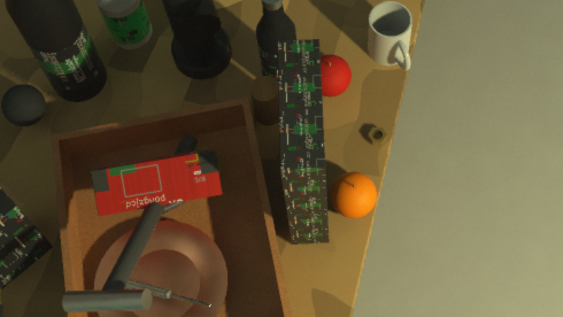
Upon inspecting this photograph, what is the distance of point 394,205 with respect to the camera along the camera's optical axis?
2.07m

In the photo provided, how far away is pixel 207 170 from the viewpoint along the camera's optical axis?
4.213 feet

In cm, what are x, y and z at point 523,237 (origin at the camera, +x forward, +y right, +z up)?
(202.0, 54.2, -17.7)

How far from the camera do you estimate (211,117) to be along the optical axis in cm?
142.1

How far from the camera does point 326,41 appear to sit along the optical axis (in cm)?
152.4

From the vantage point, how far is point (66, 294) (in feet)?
3.83

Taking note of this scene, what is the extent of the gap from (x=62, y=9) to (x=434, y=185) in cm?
105.8

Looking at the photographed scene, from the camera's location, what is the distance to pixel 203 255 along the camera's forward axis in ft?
4.48

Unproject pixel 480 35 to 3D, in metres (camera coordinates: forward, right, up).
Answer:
(2.242, 0.496, 0.308)

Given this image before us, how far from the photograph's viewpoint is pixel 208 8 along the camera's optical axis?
1.37 meters

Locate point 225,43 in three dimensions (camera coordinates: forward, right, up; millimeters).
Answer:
(1494, -90, 188)

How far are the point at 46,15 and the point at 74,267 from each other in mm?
356

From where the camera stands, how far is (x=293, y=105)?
116.0 cm

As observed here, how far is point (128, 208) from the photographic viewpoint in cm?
127.2

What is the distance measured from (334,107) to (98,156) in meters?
0.38
